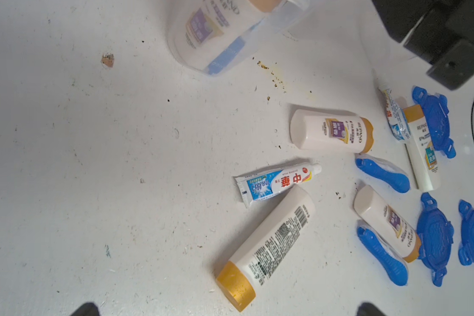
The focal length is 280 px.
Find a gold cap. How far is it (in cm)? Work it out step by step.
Position in the image: (237, 287)
Edge pixels: (221, 271), (250, 302)
Size in the image = √((250 - 221)² + (302 - 271)²) = 42 px
Physical size ≈ 3.4 cm
Depth = focal length × physical size / size in the image = 280 × 3.4 / 42 = 22.7 cm
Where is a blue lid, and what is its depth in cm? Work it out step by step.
Position in the image: (434, 105)
Edge pixels: (426, 91), (454, 156)
Size in the image = √((454 - 426)² + (156 - 91)²) = 71 px
Physical size ≈ 12.1 cm
Depth = focal length × physical size / size in the image = 280 × 12.1 / 71 = 47.7 cm
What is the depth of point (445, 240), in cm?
44.2
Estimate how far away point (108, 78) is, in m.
0.23
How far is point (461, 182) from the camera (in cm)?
51.0
